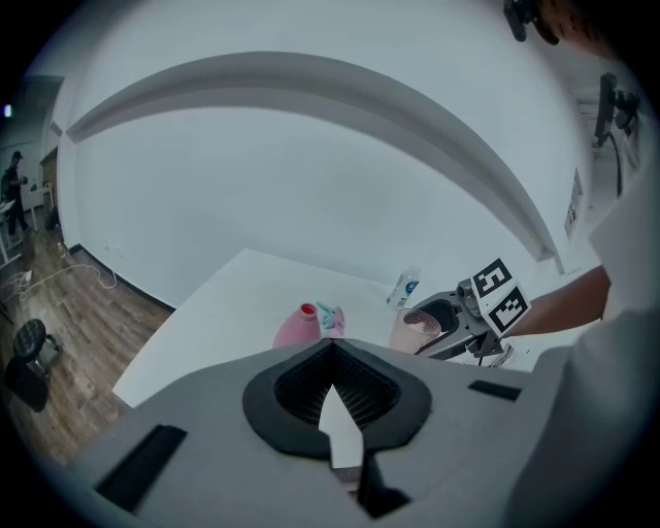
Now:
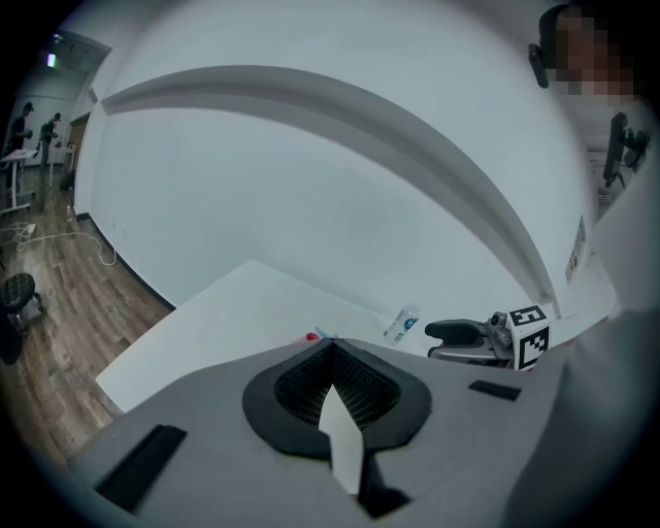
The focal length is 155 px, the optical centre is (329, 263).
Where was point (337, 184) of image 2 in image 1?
[316, 157]
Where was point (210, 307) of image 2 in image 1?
[209, 303]
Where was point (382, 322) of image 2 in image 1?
[383, 290]
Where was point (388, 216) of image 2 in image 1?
[373, 182]
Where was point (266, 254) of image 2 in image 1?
[257, 242]
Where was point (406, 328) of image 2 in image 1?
[408, 292]
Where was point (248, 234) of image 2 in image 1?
[235, 226]
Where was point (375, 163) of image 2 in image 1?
[352, 130]
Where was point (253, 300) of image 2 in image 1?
[250, 288]
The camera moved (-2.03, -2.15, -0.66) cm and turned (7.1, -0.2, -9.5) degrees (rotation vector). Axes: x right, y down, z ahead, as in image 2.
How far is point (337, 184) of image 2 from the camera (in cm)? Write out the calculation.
In image 1: (316, 157)
Lens distortion: too large to triangulate
Estimated depth ≈ 58.3 cm
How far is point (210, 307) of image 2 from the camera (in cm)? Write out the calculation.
In image 1: (209, 303)
Lens distortion: too large to triangulate
Estimated depth ≈ 32.3 cm
